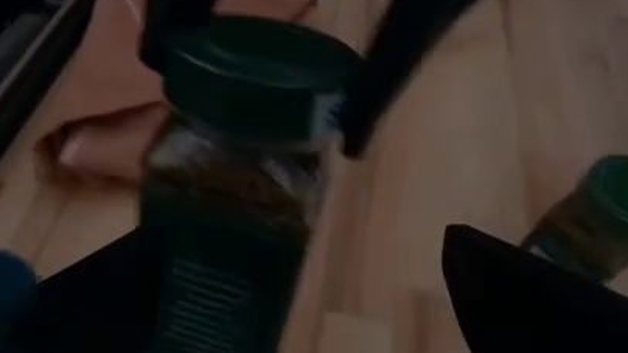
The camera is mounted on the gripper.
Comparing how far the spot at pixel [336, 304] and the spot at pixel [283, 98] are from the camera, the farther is the spot at pixel [336, 304].
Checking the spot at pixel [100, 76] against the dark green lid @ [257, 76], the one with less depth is the dark green lid @ [257, 76].
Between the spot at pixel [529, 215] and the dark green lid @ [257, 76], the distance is 12.9 inches.
